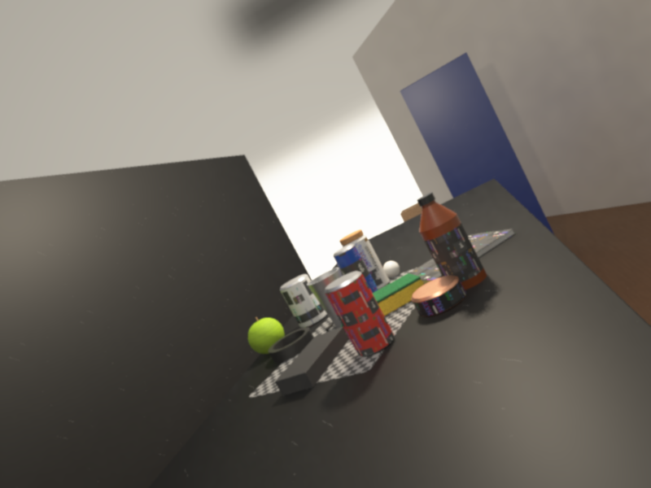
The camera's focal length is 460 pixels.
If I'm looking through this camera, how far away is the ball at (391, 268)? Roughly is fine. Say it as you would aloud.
One thousand one hundred five millimetres.
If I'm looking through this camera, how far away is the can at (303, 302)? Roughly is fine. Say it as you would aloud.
One thousand seventy millimetres.
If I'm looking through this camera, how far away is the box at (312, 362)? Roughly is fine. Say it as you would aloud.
Seven hundred forty-one millimetres.
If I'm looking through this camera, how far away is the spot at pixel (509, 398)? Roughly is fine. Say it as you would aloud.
Four hundred forty-one millimetres.
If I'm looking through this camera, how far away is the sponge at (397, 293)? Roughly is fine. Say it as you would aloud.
Eight hundred seventy-three millimetres.
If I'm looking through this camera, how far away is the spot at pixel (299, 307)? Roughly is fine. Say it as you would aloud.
One thousand seventy-three millimetres.
